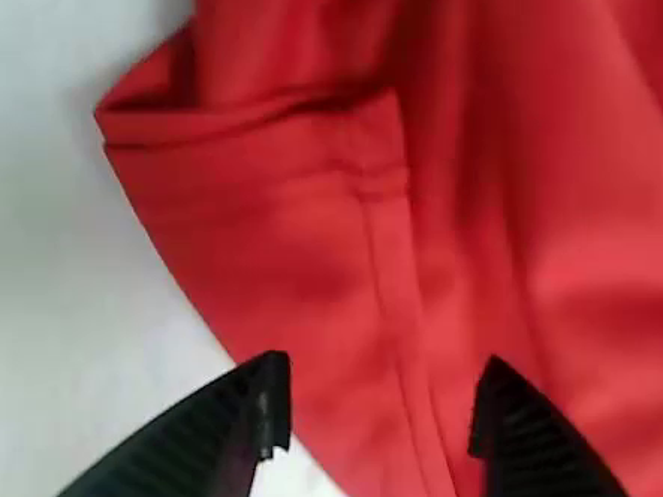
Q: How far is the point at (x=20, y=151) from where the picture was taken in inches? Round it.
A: 6 inches
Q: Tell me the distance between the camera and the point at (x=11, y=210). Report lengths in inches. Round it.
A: 6 inches
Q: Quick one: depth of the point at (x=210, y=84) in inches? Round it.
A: 6 inches
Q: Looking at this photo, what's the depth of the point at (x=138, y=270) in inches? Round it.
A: 6 inches
